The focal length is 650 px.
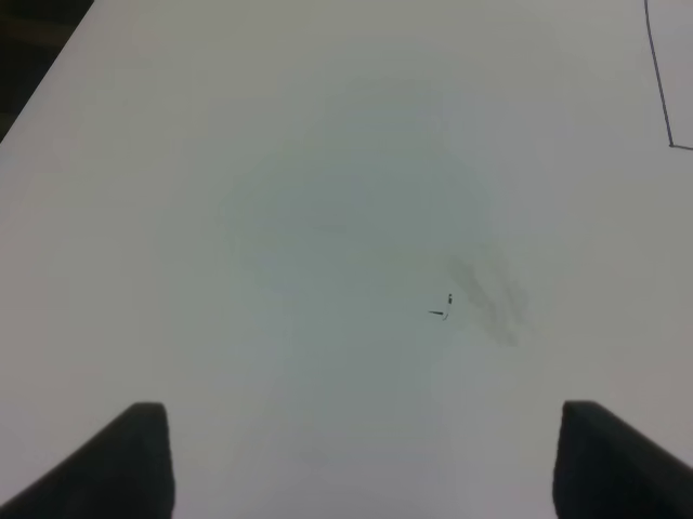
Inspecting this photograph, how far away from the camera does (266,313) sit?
1.311ft

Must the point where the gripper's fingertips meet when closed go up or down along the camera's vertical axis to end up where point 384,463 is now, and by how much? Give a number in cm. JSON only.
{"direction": "down", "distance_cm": 7.7}

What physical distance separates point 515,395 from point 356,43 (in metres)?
0.322

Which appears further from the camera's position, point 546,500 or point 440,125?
point 440,125

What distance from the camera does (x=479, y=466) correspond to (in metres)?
0.355

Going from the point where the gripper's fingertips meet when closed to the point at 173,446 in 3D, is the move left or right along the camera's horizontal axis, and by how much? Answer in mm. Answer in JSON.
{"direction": "left", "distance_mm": 98}

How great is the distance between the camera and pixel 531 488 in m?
0.095

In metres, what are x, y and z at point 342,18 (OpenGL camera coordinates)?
(-0.008, 0.210, -0.565)

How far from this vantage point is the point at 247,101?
19.78 inches

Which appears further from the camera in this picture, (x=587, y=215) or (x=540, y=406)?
(x=587, y=215)

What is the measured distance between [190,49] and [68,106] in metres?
0.106

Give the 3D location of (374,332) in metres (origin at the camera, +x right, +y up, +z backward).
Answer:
(0.013, -0.042, -0.396)

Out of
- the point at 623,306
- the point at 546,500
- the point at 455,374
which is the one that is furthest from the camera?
the point at 623,306

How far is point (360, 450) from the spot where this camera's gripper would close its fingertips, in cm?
24.4

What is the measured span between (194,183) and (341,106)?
0.429 feet

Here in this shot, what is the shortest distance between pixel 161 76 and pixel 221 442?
45.6cm

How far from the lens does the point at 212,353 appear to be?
383 millimetres

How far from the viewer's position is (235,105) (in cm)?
49.9

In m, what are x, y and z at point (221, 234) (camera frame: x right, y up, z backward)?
(-0.086, 0.019, -0.431)

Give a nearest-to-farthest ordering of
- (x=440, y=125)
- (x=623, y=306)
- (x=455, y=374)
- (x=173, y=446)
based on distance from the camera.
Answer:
1. (x=173, y=446)
2. (x=455, y=374)
3. (x=623, y=306)
4. (x=440, y=125)

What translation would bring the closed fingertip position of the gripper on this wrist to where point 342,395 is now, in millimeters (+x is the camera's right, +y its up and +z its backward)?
(-9, -45, -250)

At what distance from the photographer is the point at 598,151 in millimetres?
495

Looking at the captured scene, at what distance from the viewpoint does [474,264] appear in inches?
16.89

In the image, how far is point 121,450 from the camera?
0.105m

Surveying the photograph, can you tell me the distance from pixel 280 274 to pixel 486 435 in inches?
6.19

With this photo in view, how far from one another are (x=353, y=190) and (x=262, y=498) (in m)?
0.214

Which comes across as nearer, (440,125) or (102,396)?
(102,396)
